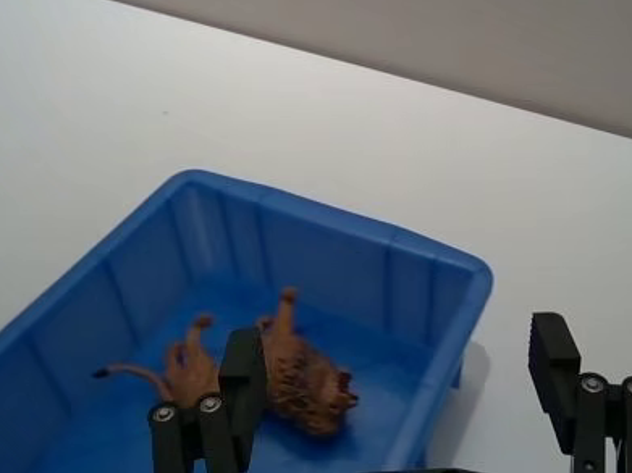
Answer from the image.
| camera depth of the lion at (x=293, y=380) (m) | 0.298 |
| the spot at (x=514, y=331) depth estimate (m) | 0.351 |
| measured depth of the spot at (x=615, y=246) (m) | 0.389 |
